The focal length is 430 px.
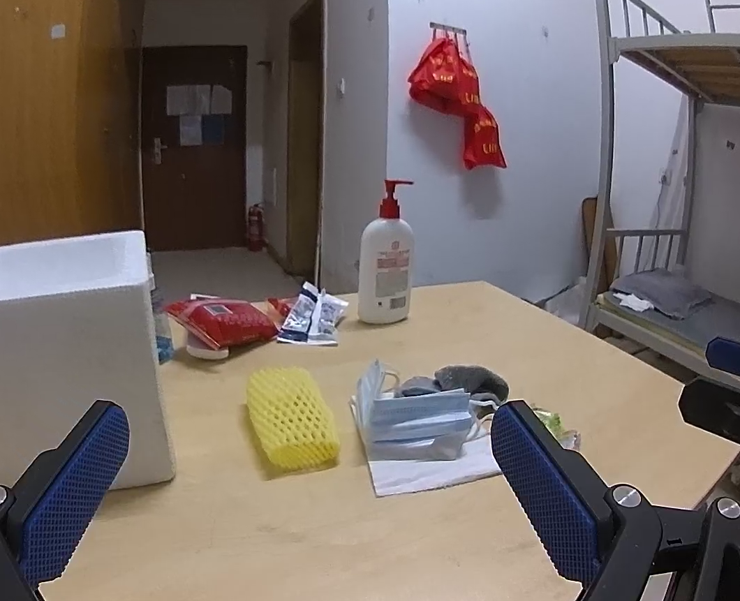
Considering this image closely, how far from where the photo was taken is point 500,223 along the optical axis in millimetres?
2099

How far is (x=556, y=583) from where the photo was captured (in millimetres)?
214

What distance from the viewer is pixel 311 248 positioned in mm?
3245

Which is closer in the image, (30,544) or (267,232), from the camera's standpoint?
(30,544)

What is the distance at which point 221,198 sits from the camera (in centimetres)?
395.8

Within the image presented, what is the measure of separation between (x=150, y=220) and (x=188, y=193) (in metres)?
0.46

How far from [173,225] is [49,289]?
4.07 m

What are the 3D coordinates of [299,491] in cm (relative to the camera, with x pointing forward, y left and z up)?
(29.4, 4.9, -14.3)

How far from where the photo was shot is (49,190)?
1.29 metres

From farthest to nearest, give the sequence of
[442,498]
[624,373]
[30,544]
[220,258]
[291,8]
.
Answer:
[220,258], [291,8], [624,373], [442,498], [30,544]

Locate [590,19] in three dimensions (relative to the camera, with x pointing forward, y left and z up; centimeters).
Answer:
(199.1, -145.2, 168.5)

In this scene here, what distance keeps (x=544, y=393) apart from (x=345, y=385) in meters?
0.22

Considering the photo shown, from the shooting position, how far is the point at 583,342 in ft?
1.88

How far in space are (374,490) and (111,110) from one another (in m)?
2.57

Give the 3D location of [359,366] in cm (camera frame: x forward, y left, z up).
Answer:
(49.2, 1.1, -7.6)

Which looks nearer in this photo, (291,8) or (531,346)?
(531,346)

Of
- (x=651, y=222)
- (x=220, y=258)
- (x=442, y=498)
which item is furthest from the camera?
(x=220, y=258)

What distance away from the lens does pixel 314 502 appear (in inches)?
11.23

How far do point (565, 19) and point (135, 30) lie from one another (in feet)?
10.48

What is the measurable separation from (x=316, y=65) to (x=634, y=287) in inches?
90.27

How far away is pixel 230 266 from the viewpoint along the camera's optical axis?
350.3 centimetres

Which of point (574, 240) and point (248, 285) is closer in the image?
point (574, 240)

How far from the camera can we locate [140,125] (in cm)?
339.6
